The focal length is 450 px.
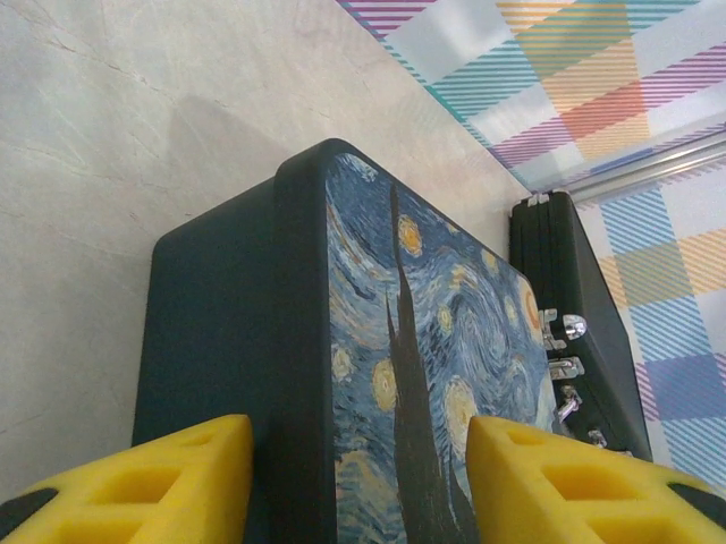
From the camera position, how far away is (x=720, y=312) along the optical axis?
0.643m

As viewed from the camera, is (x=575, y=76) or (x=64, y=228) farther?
(x=575, y=76)

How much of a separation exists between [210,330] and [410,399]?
5.4cm

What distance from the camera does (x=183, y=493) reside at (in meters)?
0.062

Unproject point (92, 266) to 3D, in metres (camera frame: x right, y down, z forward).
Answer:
(-0.077, -0.002, 0.129)

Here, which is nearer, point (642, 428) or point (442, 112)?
point (442, 112)

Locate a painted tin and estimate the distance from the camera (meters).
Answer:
(420,340), 0.121 meters

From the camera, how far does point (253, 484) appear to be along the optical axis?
91 mm

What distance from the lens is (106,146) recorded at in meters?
0.142

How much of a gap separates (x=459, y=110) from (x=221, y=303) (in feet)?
1.503

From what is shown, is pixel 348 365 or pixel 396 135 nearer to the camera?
pixel 348 365

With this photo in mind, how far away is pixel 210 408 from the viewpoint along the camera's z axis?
0.107m

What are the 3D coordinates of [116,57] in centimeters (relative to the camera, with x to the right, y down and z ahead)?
(-8.4, -7.5, 15.3)

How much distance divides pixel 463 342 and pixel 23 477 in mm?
123

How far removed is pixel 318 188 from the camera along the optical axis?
10.2cm

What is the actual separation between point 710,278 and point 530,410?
0.659m

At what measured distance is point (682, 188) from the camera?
68.8 centimetres

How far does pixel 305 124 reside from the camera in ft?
0.778
